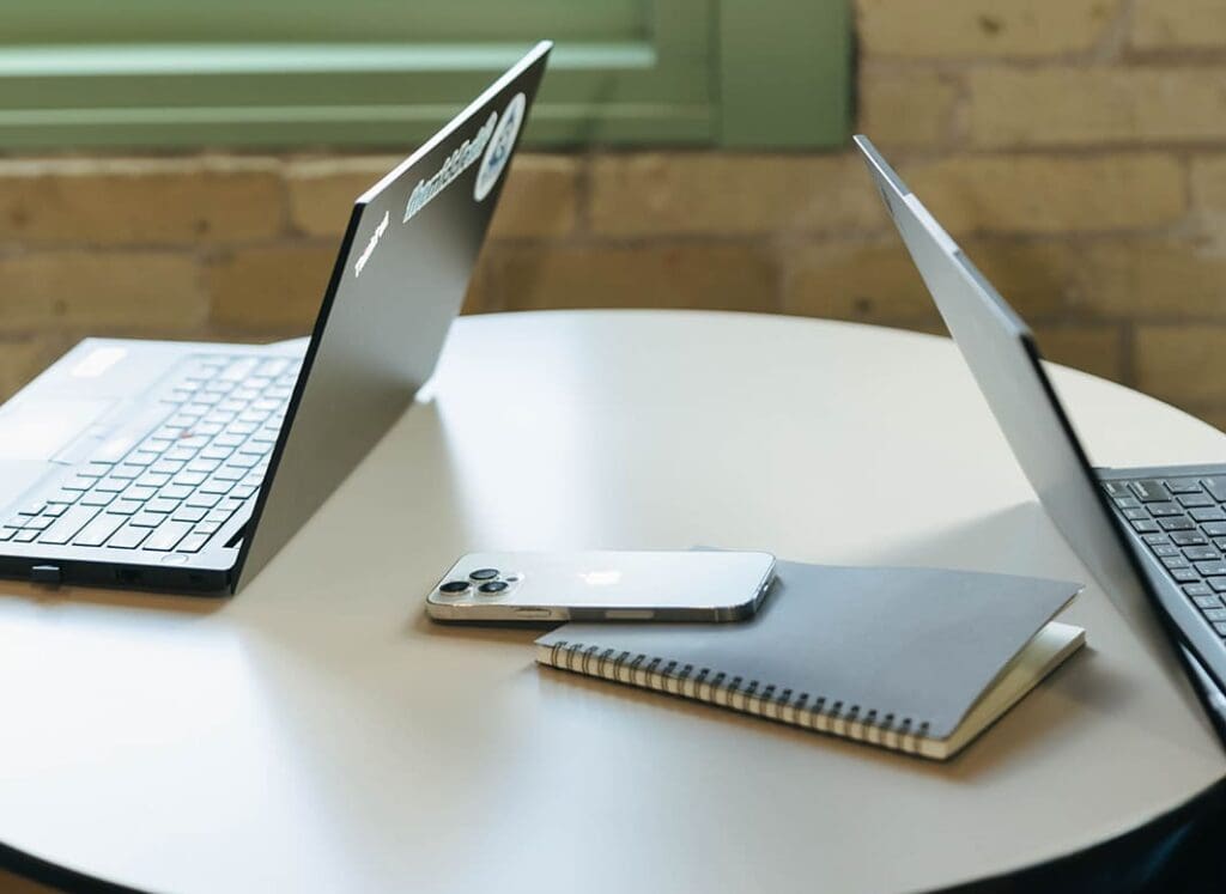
The depth at the spiral notebook is 98 cm.
The actual length of the silver smartphone at pixel (x=602, y=588) is close to 14 cm.
The depth at the laptop lid at pixel (x=390, y=306) is 117 cm.
At full length, the spiral notebook measures close to 21 cm.
